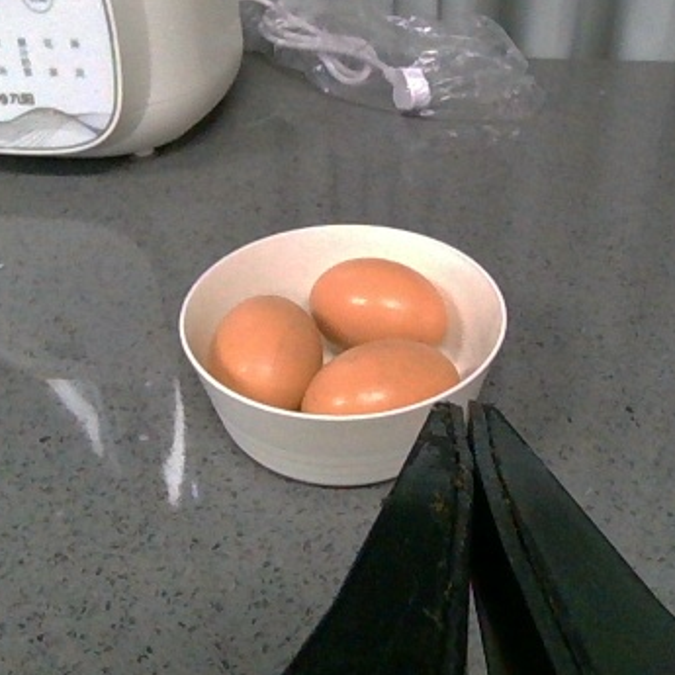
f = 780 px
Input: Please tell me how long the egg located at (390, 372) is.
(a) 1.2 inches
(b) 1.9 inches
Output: (b) 1.9 inches
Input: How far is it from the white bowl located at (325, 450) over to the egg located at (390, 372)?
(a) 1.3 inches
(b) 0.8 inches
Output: (a) 1.3 inches
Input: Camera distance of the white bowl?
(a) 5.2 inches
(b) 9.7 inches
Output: (b) 9.7 inches
